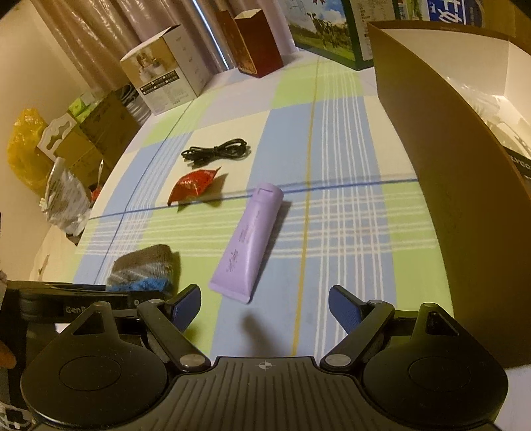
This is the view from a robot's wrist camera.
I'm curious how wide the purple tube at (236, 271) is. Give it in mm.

Looks like 32 millimetres.

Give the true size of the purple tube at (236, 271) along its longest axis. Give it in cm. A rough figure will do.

It's 11 centimetres long.

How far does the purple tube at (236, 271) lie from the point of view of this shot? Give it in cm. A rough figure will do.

About 21 centimetres from the camera.

